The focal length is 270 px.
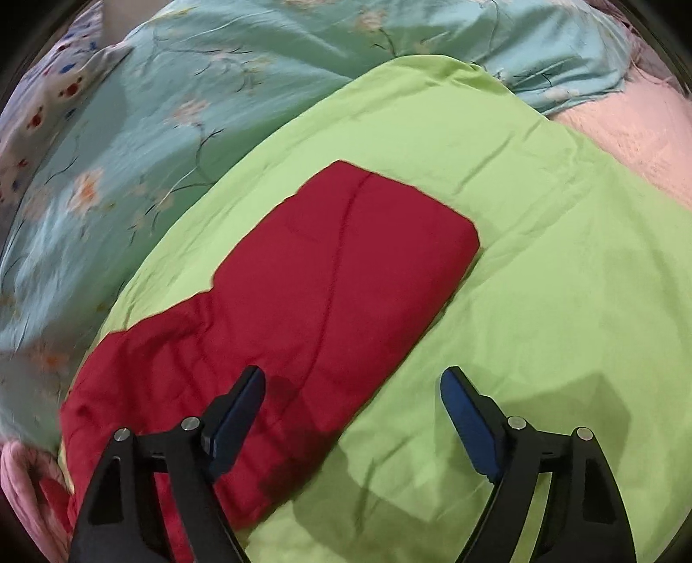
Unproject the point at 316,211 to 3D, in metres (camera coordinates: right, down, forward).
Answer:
(-0.021, -0.051, 0.155)

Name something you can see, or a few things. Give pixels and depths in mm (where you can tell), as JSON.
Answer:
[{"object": "pink blanket", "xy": [631, 129]}, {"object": "green quilt", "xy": [540, 260], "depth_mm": 113}]

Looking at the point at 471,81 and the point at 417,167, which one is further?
the point at 471,81

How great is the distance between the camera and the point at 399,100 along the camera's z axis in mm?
230

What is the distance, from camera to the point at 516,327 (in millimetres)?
106

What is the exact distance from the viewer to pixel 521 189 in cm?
13.4

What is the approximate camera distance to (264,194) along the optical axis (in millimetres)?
241

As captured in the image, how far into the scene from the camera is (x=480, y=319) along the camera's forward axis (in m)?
0.116

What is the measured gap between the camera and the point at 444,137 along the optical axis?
0.180 meters

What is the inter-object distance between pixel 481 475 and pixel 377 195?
152 millimetres

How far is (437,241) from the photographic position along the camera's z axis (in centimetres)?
12.5

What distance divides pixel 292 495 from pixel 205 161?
0.338m

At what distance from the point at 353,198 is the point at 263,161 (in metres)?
0.175

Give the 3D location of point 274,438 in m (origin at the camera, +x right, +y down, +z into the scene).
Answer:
(-0.037, 0.070, 0.113)

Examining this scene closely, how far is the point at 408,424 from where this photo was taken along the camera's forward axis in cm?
10.8

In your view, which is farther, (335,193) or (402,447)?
(335,193)

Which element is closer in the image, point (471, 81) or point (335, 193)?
point (335, 193)

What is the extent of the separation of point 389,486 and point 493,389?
0.064 meters
